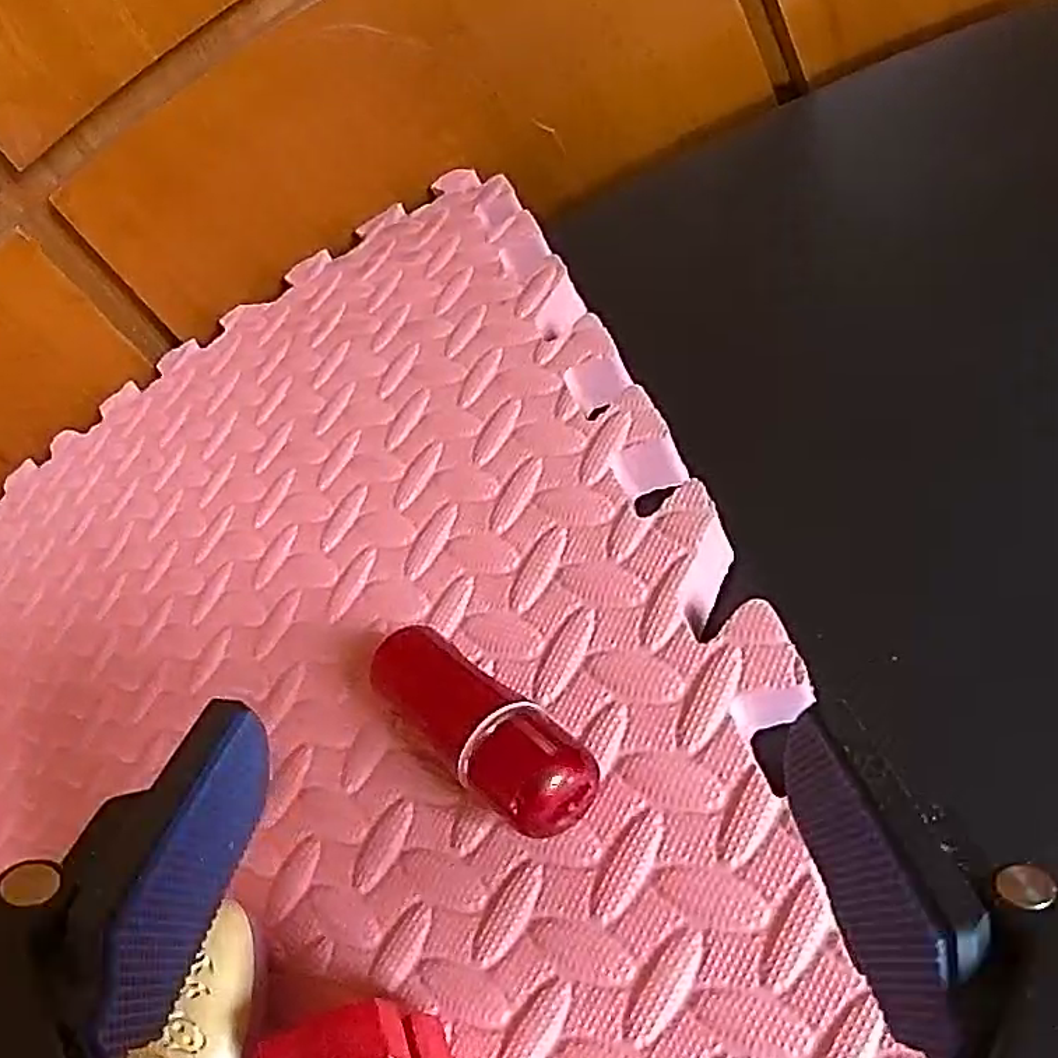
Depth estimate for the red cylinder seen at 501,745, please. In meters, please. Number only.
0.190
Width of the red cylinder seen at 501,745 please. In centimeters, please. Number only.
2.3
